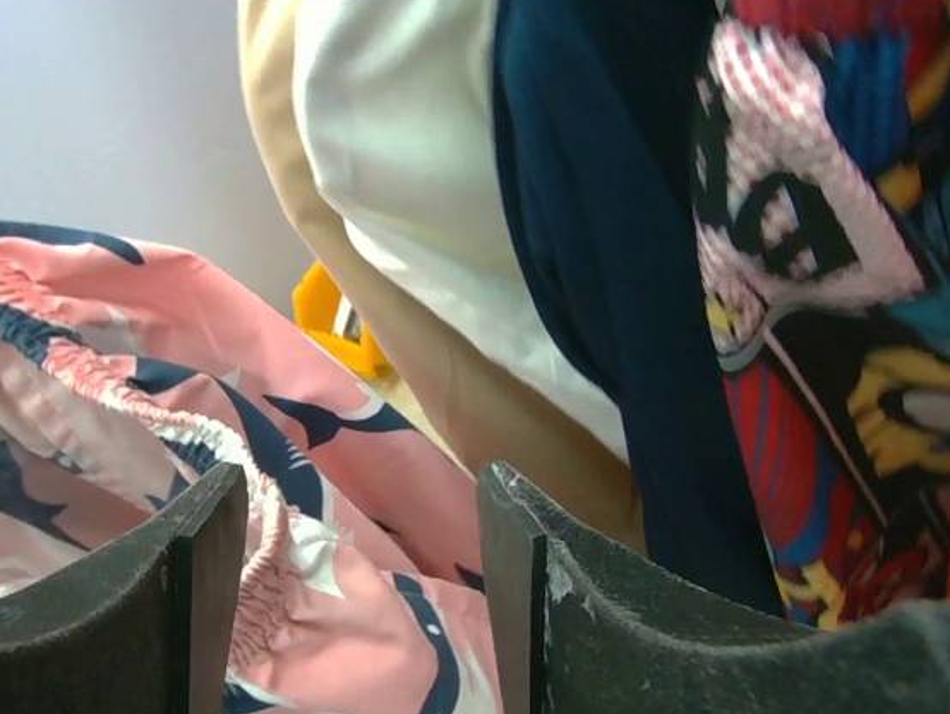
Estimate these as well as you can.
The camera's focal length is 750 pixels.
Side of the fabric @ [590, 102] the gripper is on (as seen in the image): left
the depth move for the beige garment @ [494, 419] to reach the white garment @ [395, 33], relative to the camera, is closer
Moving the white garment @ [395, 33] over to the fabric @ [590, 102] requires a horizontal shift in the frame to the right.
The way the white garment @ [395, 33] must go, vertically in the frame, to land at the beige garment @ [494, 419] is down.
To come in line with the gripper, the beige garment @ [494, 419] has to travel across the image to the left.
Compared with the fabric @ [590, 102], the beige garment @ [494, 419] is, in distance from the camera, farther.
